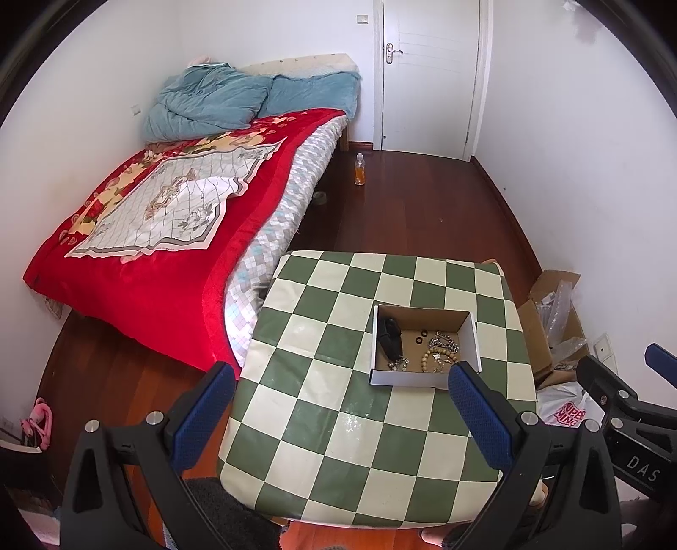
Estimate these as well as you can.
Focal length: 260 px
### Estimate depth: the point at x=207, y=362. Give it in inches.
It's about 24.7 inches away.

### nearer the camera? the point at x=551, y=378 or the point at x=425, y=130
Looks like the point at x=551, y=378.

### Say which is nearer to the lens: the point at x=469, y=461 or the point at x=287, y=356.
The point at x=469, y=461 is the nearer one.

### Work out how far the point at x=166, y=292 is from the camera's viewpoint. Give it in inches.
I'd estimate 20.5 inches.

### Find the real distance, not the image one, between the point at x=551, y=378 and the point at x=166, y=292. Give it in inches.
47.5 inches or so.

### What's the camera's distance to the point at x=276, y=174 (inches)?
The depth is 33.5 inches.

